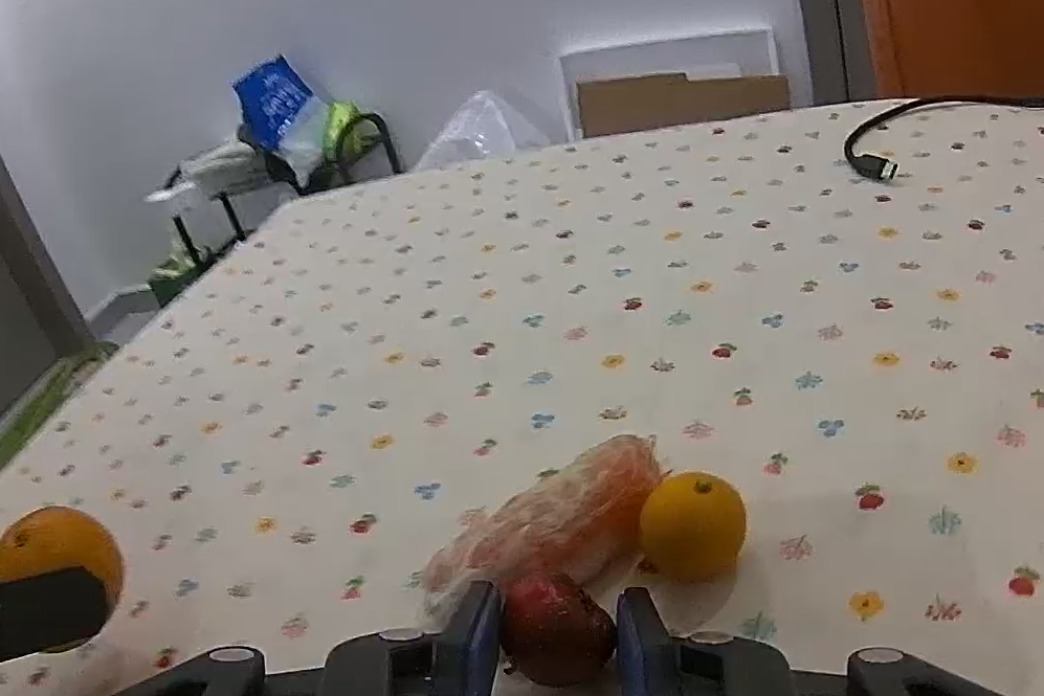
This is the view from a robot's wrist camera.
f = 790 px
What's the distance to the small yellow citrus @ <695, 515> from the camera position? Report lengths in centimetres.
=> 17.0 cm
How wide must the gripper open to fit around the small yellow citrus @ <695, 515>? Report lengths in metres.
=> 0.024 m
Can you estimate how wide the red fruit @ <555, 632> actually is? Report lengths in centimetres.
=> 2.4 cm
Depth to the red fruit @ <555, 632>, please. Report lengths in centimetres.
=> 13.5 cm
